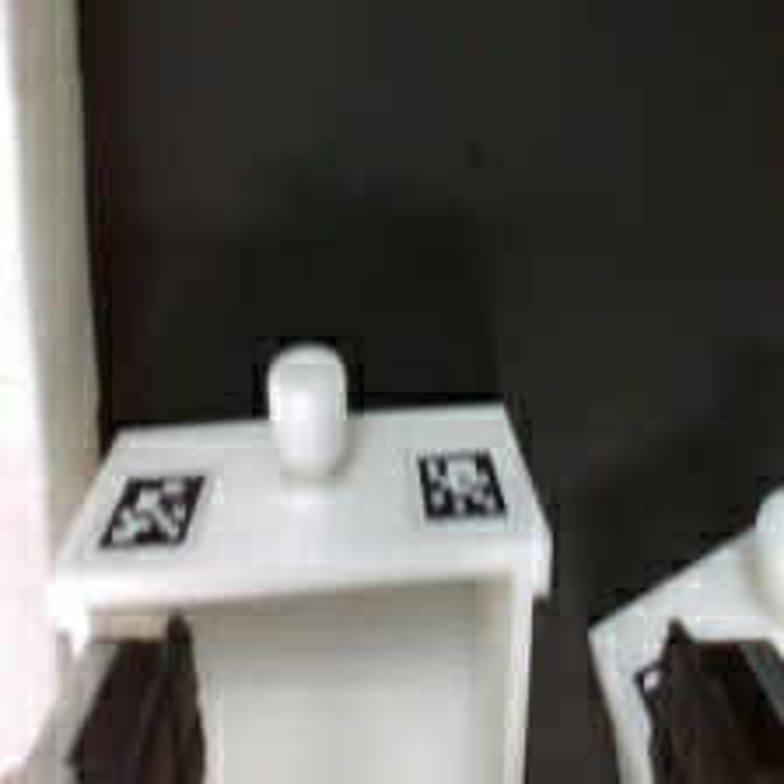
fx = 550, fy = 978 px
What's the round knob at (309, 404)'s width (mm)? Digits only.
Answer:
18
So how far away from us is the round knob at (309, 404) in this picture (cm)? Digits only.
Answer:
13.3
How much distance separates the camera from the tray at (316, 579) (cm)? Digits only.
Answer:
12.6
